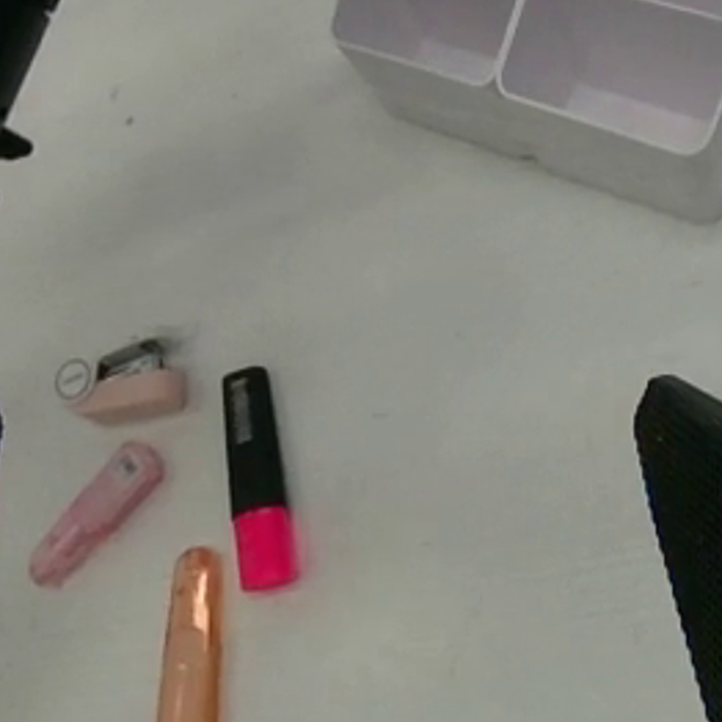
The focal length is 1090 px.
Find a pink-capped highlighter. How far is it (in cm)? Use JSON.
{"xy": [254, 475], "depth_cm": 49.9}
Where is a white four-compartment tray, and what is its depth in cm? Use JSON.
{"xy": [720, 141], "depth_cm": 41.9}
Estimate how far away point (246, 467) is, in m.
0.50
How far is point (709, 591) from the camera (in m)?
0.12
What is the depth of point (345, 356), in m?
0.52
